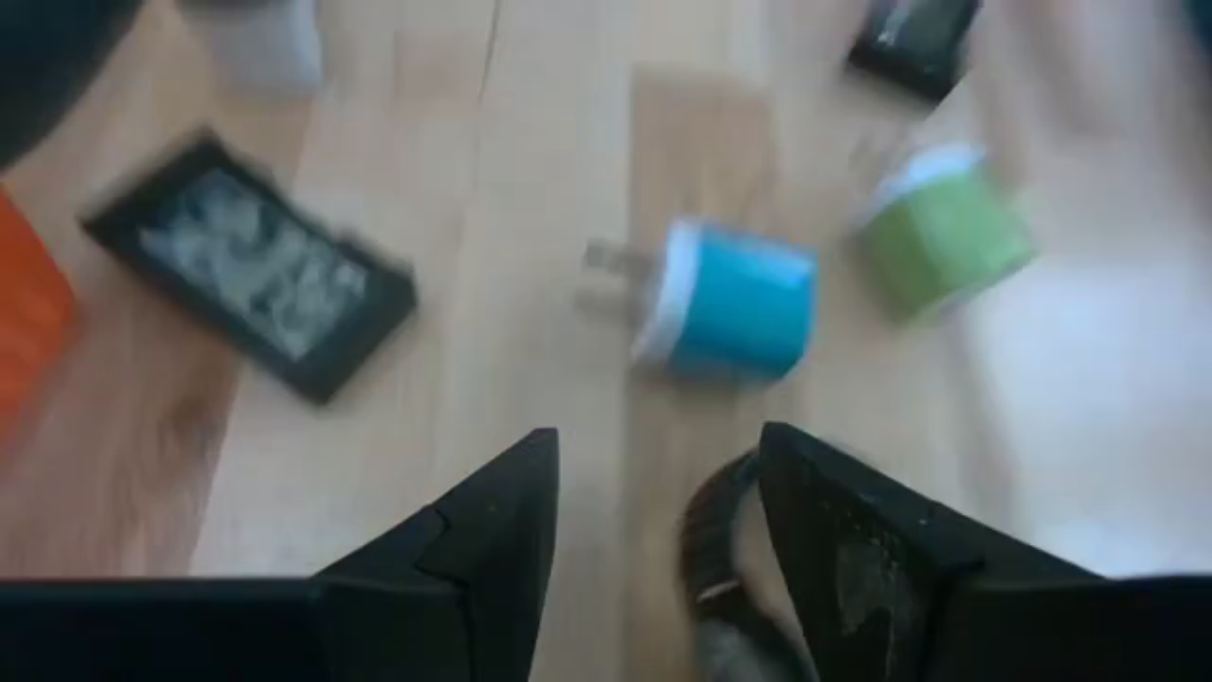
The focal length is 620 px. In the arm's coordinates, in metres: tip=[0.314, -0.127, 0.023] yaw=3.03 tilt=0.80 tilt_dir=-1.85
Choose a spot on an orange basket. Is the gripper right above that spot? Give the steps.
Orange basket: pixel (35, 292)
Where the gripper would land: (629, 496)
Gap right in the image ≈ -0.121 m
Gap up in the image ≈ 0.032 m
Image right, in the arm's axes = (cos(yaw), sin(yaw)) = (cos(3.03), sin(3.03)) = (-0.994, 0.111)
Image up, in the arm's axes = (-sin(yaw), cos(yaw)) = (-0.111, -0.994)
Move = gap right * image right + gap up * image up = -0.121 * (-0.994, 0.111) + 0.032 * (-0.111, -0.994) = (0.117, -0.045) m
Target = tip + move = (0.314, -0.127) + (0.117, -0.045) = (0.431, -0.172) m
Distance to move = sqrt(0.117^2 + (-0.045)^2) = 0.125 m
Lined up (within 0.02 m)? 0.125 >= 0.02, so no
